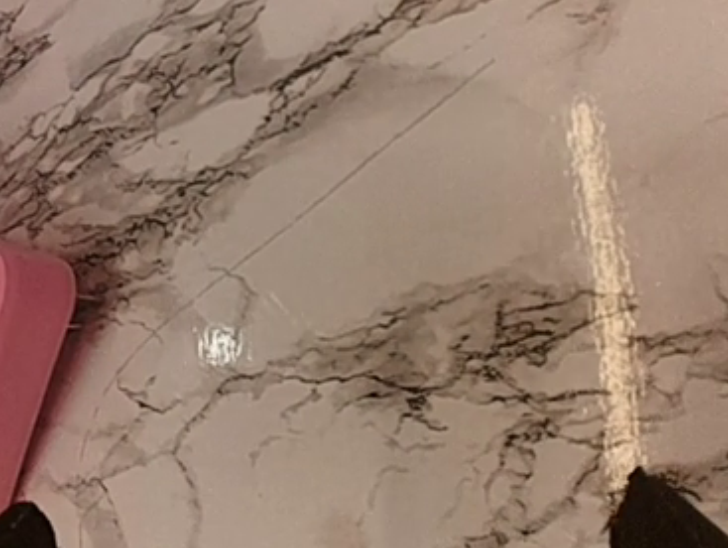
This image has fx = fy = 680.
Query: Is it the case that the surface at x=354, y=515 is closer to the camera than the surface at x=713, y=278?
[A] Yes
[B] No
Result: [B]
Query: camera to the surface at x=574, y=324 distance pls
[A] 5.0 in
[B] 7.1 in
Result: [B]
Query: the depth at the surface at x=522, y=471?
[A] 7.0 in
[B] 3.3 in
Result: [A]
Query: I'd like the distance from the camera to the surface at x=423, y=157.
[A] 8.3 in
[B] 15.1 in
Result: [A]
